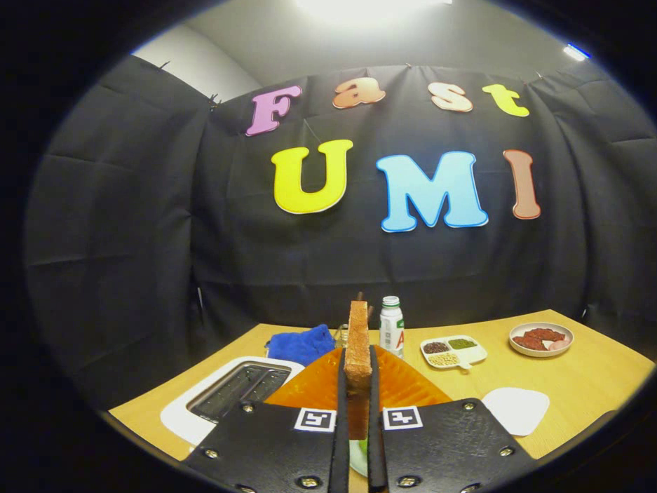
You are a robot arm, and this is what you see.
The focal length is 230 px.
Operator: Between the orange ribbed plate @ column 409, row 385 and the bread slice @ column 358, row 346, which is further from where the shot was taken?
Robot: the bread slice
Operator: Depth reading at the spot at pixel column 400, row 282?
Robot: about 0.703 m
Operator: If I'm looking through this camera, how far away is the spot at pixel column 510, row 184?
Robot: about 0.590 m
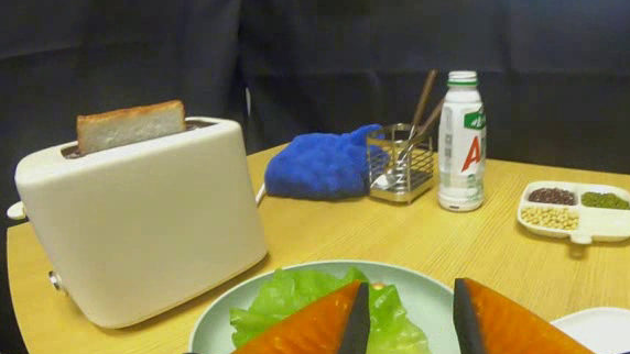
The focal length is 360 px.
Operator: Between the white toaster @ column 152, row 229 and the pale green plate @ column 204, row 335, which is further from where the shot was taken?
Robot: the white toaster
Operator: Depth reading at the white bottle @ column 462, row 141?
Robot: about 0.413 m
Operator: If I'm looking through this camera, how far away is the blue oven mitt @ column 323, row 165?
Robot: about 0.520 m
